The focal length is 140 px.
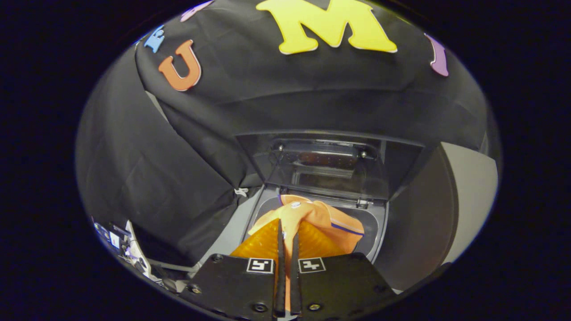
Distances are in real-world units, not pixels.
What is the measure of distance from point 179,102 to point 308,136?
0.803 meters

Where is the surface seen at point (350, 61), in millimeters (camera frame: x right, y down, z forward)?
(192, -364, 307)

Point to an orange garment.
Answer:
[330, 220]

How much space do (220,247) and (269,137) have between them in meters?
1.386

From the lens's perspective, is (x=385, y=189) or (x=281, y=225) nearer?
(x=281, y=225)

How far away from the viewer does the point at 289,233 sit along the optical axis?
0.106 meters

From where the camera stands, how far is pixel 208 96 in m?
0.532

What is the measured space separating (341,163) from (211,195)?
113.0 cm

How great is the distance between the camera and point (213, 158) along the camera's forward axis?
940 mm

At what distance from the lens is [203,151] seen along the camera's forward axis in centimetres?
86.5

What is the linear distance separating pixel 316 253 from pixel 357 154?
0.677ft

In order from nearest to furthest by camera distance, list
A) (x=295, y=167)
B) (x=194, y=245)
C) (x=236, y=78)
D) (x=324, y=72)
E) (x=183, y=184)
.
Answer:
(x=295, y=167)
(x=324, y=72)
(x=236, y=78)
(x=183, y=184)
(x=194, y=245)

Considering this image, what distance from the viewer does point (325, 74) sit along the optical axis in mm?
377

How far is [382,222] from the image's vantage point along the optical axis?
28.4 cm

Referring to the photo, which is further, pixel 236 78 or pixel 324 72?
pixel 236 78

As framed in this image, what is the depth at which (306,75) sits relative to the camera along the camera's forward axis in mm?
399

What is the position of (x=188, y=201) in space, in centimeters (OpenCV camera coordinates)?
(-80.0, 35.5, 88.7)

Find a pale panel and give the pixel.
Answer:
[472,191]

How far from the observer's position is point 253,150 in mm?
322
